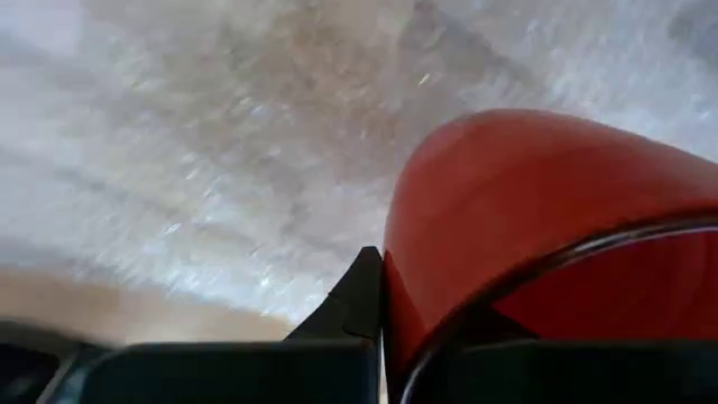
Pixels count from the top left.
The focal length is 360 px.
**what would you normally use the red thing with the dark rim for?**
it looks like a cup or mug, so it's for holding drinks.

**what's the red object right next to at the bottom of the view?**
it's right up against the black gripper fingers.

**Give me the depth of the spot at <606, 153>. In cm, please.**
7.4

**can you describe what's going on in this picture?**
a red, rounded cup-like object with a dark rim is close to the camera on the right, with black gripper parts along the bottom edge. behind it is a blurry, pale surface with brownish patches and shiny specks.

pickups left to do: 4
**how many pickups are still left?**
4 pickups

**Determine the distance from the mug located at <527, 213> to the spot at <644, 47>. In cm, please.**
16.0

